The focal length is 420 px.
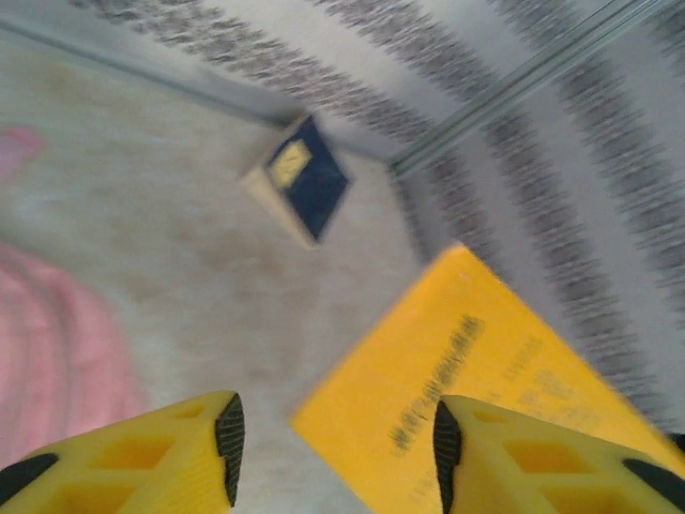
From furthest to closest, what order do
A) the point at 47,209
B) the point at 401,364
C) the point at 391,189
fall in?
the point at 391,189 → the point at 47,209 → the point at 401,364

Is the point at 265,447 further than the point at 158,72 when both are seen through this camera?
No

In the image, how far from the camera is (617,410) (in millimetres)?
223

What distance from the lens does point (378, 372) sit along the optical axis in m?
0.219

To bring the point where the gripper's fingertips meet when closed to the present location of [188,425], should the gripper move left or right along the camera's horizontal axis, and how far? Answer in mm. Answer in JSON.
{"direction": "left", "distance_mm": 29}

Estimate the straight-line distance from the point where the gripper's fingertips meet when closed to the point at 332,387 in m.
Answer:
0.126

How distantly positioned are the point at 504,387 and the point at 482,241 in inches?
23.66

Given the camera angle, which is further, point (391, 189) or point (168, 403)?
point (391, 189)

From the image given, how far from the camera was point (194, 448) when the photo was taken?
0.221ft

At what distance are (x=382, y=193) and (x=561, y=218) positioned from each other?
307 mm

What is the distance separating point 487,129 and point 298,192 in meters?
0.433

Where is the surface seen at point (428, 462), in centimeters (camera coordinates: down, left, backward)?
(10.3, -4.6, -21.1)

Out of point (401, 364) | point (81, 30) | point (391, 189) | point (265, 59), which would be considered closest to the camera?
point (401, 364)

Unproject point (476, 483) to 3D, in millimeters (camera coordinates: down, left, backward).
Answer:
(38, -23, -71)

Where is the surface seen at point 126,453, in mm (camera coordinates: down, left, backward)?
(34, 37, -72)

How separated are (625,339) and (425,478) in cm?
56.1

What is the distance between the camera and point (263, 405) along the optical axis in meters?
0.425

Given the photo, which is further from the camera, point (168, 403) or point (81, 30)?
point (81, 30)

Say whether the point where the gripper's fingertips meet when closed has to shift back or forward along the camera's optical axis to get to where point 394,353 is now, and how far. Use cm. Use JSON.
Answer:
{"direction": "forward", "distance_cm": 12.9}

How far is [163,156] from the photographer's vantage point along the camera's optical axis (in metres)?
0.462

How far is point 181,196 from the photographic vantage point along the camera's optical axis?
17.97 inches

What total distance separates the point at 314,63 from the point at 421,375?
1.680 feet

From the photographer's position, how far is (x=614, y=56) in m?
0.653

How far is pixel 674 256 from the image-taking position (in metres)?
0.585

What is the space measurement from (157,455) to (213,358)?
352mm

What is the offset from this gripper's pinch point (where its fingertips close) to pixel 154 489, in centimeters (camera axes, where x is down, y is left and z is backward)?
(-0.3, 2.7, 3.6)

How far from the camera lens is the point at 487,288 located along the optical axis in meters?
0.237
